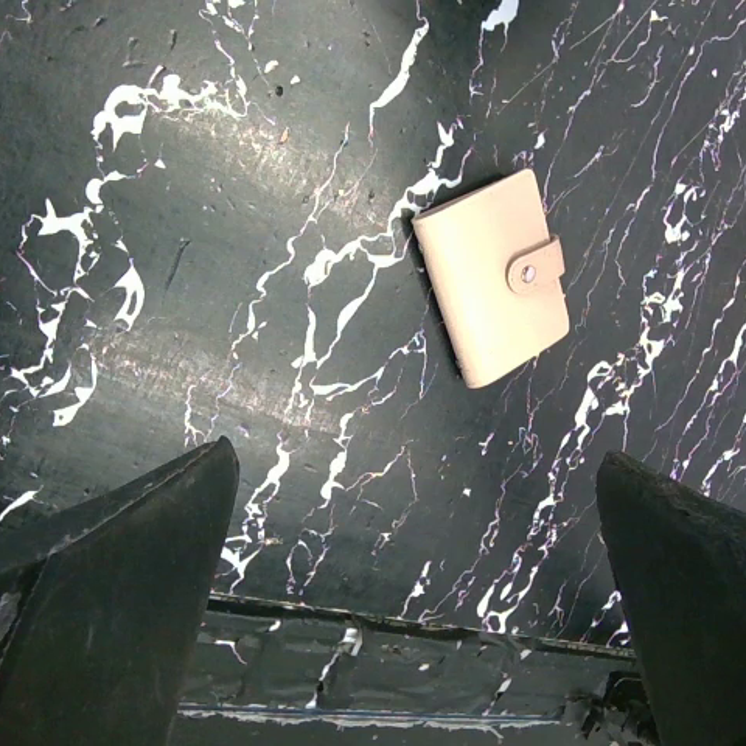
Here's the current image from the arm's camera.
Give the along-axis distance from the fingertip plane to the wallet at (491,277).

Something like 176 millimeters.

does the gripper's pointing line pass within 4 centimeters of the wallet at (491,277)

no

